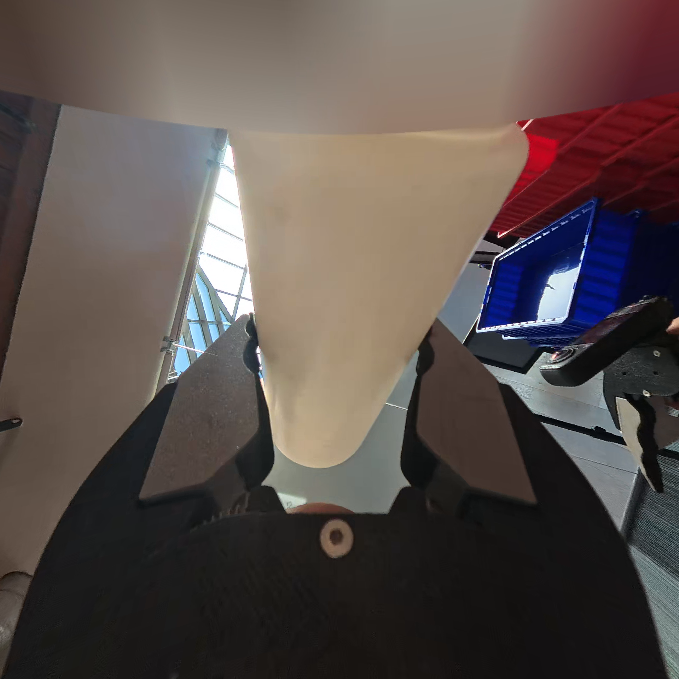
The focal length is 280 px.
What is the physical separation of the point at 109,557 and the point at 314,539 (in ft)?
0.12

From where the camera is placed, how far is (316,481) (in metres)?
1.47

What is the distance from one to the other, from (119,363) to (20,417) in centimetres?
59.0

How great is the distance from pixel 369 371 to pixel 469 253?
5.2 centimetres

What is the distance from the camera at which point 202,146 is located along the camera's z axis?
4.553ft

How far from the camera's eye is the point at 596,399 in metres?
1.72

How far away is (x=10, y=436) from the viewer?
1.46 meters

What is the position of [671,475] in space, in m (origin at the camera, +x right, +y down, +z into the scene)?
(1.473, 0.604, 1.266)

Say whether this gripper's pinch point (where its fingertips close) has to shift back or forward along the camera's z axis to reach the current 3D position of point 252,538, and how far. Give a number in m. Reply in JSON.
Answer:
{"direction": "back", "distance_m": 0.103}

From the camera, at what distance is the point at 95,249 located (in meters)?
1.41

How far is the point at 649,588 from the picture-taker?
1.24 m

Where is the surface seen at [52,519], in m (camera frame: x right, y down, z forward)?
(-1.467, 0.922, 1.458)

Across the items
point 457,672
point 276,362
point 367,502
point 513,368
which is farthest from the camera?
point 367,502

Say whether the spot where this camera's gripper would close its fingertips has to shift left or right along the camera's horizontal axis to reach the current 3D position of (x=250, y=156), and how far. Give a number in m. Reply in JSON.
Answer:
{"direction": "left", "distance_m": 0.020}

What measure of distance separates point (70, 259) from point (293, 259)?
75.73 inches

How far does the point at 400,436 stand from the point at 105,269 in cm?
169.1

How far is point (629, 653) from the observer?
4.1cm

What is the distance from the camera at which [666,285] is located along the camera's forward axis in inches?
23.26

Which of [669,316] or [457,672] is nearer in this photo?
[457,672]

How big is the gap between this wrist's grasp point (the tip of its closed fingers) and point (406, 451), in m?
0.09

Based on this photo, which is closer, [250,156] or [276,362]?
[250,156]

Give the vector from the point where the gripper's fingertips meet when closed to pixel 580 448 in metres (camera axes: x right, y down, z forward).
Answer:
(1.468, 0.679, 1.582)

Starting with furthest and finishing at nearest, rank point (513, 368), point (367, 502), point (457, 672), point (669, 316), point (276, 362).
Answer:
point (367, 502), point (513, 368), point (669, 316), point (276, 362), point (457, 672)

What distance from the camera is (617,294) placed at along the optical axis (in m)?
0.59

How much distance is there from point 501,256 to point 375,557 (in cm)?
111.3

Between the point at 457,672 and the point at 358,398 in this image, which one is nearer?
the point at 457,672

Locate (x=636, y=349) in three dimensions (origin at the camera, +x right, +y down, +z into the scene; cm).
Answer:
(29.0, 1.0, 27.9)
